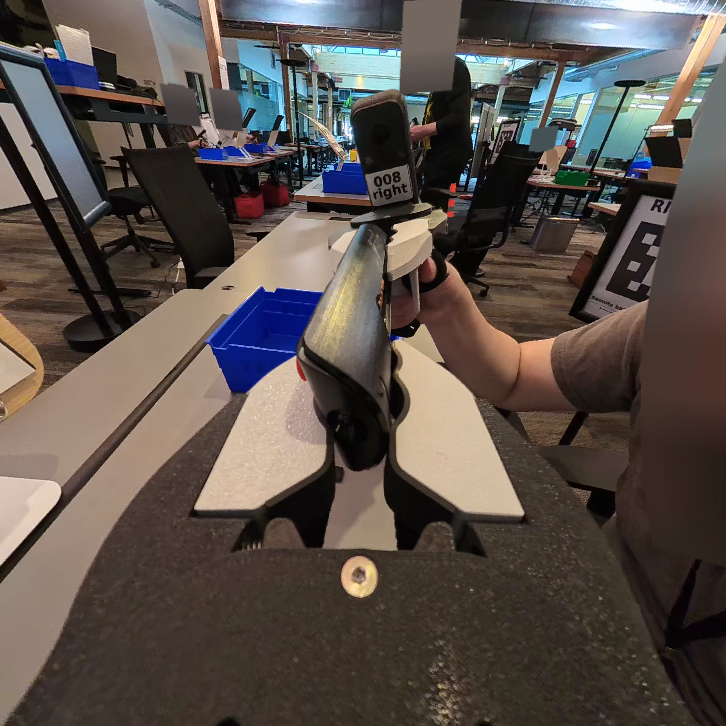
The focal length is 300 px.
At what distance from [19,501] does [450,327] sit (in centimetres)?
52.7

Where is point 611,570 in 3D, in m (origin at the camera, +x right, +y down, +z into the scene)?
(0.045, 0.037, 0.055)

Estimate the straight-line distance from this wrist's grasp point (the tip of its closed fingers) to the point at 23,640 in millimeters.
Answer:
380

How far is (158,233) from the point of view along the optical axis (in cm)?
353.7

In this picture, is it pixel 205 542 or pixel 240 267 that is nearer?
pixel 205 542

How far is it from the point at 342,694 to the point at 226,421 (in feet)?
0.206

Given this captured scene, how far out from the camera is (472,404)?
0.093 m

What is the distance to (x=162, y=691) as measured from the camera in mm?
38

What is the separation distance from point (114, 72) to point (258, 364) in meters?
2.772

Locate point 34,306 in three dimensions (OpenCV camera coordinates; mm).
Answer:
(-2222, -383, 2063)

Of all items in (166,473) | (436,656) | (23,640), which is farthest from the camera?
(23,640)

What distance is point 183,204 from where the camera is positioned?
1228 millimetres

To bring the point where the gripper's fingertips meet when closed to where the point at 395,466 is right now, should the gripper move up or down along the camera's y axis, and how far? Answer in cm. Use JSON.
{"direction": "down", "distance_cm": 3.3}

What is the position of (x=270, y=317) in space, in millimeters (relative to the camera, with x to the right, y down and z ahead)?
(-191, -94, 627)

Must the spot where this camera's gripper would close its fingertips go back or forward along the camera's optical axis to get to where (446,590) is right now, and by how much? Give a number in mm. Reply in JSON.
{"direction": "back", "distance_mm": 96}

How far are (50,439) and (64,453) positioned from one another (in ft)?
0.126

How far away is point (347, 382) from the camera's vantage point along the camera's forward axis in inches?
2.84

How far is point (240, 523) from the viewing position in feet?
0.198

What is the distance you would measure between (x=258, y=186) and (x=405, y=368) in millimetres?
5382

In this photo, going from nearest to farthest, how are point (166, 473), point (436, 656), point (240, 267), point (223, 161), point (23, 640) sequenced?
point (436, 656), point (166, 473), point (23, 640), point (240, 267), point (223, 161)

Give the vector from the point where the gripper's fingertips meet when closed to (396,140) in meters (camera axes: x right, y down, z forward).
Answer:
(0.028, -0.173, 0.104)

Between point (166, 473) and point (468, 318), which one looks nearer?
point (166, 473)

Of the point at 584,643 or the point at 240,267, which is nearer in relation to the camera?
the point at 584,643

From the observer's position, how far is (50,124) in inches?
25.73

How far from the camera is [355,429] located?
0.262ft

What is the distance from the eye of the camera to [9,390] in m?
0.286

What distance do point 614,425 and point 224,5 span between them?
7.172 meters
